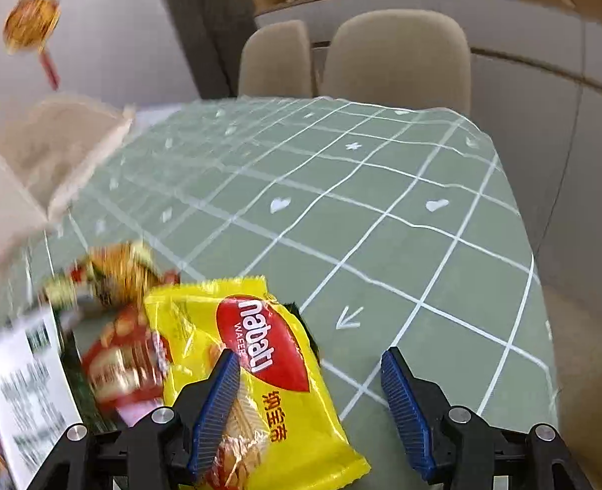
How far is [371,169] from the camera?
22.8 cm

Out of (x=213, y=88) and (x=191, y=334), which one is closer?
(x=191, y=334)

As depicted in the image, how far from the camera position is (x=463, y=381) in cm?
10.4

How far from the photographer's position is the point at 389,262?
15.9 cm

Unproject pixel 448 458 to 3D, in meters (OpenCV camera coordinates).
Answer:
(0.036, 0.052, 0.056)

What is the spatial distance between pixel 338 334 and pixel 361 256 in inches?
1.93

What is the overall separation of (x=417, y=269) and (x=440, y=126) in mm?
181

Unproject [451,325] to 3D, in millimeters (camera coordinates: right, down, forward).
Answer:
(68, 35, 124)

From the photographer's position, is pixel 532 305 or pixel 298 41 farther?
pixel 298 41

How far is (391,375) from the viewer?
0.334 ft

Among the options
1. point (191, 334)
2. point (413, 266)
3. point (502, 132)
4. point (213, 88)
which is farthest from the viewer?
point (213, 88)

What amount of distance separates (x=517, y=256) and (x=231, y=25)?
1654 mm

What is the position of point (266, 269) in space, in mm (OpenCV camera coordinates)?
(-19, 14, 175)

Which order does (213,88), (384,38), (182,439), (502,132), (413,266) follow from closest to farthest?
(182,439)
(413,266)
(384,38)
(502,132)
(213,88)

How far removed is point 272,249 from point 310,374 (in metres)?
0.098

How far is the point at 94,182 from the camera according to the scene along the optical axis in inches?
16.10

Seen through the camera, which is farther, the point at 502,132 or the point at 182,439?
the point at 502,132

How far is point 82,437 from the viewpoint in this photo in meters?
0.055

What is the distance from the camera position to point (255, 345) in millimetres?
109

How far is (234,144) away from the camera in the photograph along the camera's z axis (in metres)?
0.328

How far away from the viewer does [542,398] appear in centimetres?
8.9

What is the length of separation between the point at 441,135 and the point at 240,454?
0.275 m
